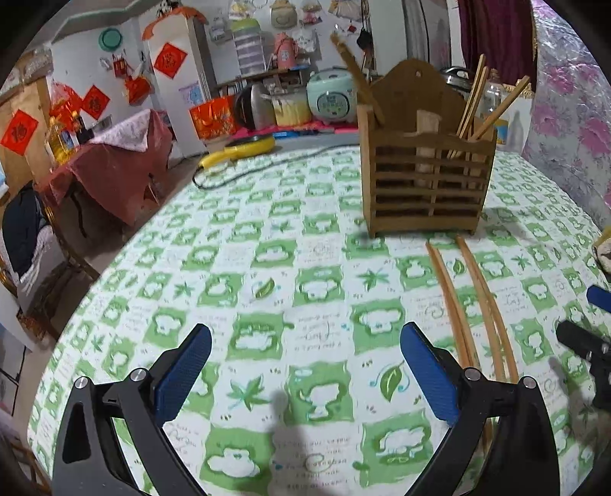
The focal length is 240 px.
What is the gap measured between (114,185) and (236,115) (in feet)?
3.026

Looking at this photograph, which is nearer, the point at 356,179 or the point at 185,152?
the point at 356,179

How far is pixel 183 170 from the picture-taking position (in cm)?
203.6

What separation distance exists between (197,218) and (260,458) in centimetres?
33.3

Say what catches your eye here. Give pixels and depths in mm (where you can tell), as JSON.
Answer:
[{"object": "yellow pan", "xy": [244, 147], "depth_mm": 569}, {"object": "slatted wooden utensil holder", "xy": [426, 183], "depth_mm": 206}, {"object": "black cable", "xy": [284, 161]}]

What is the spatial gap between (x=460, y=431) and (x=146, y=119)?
1975 millimetres

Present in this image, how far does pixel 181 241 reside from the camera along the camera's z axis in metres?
0.292

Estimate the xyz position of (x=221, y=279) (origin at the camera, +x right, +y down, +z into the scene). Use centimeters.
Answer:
(-8.5, 2.0, 22.4)

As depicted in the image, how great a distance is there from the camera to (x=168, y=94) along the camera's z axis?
5.356ft

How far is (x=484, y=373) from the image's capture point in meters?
0.118

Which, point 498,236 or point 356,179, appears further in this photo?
point 356,179

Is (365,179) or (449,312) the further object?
(365,179)

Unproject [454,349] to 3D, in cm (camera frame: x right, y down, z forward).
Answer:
(10.9, 6.6, 13.9)

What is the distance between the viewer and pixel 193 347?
9.0 centimetres

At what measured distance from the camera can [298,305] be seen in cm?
19.0

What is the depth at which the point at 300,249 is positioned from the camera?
24.6cm

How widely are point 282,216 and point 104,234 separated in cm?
209.2

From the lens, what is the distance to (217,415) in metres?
0.123
